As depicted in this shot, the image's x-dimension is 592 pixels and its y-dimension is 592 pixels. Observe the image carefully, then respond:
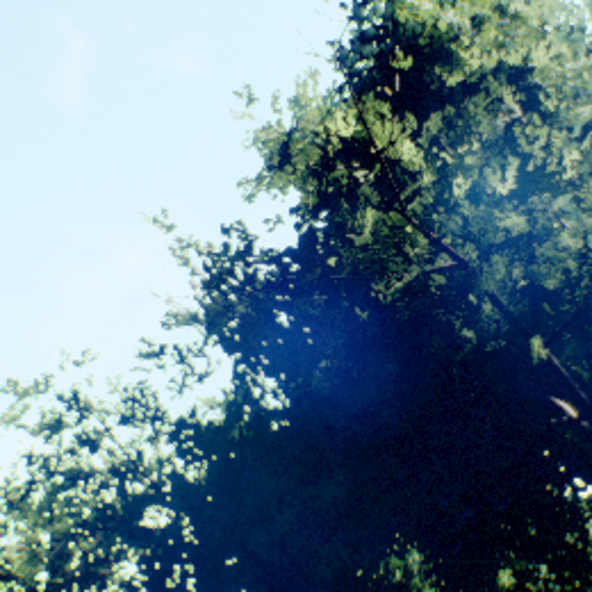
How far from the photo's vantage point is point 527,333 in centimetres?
1848

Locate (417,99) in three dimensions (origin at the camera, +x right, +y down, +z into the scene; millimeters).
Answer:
(4281, -6791, 24158)

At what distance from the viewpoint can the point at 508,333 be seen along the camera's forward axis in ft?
69.4

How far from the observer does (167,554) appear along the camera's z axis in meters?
23.8

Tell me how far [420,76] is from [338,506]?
14.5 meters

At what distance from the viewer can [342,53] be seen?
930 inches

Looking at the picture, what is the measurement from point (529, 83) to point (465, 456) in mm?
15026

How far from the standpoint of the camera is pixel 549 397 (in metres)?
20.6

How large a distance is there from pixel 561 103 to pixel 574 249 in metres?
4.19

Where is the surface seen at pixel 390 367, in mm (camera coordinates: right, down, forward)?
(2727, 1899, 19930)

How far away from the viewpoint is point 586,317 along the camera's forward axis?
23.7m

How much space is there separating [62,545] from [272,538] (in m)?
7.43

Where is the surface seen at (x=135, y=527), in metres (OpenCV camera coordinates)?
(-4.63, 6.95, 23.82)

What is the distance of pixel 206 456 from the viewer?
22.7 meters

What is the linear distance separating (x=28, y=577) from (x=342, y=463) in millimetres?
14920

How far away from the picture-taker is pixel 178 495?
23578 mm

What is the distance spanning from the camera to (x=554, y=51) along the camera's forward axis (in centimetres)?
1571
